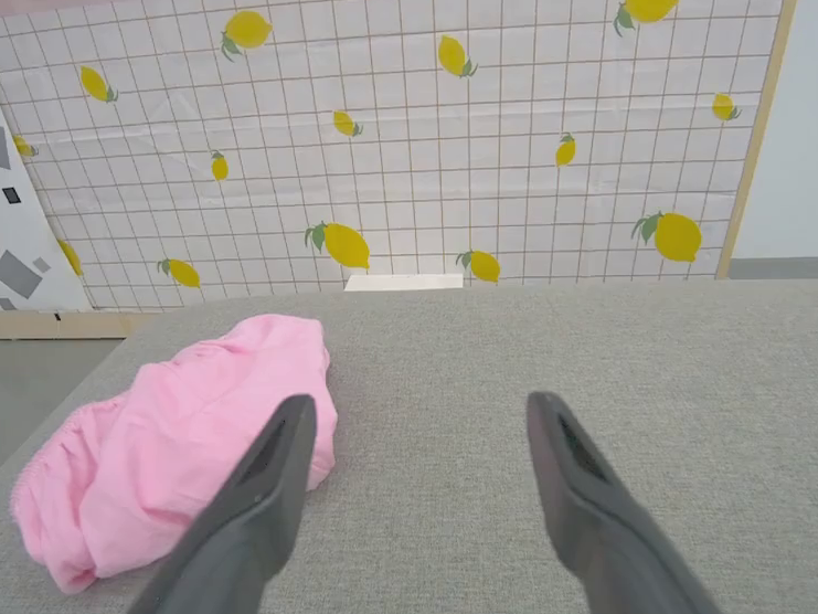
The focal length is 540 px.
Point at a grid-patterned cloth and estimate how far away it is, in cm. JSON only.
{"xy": [447, 183], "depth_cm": 91.6}
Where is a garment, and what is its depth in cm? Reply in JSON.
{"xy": [128, 470], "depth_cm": 24.0}
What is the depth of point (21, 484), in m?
0.250
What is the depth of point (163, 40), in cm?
82.6
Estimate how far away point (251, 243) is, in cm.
101.6
